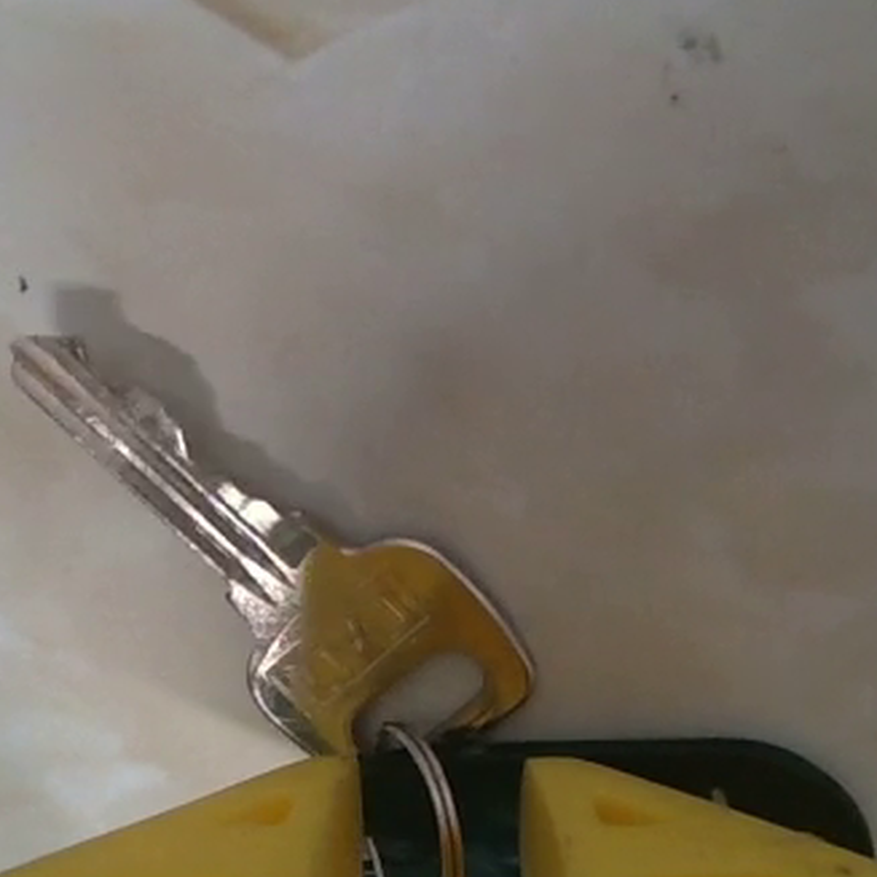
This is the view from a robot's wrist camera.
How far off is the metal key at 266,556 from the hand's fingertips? 2.7 cm.
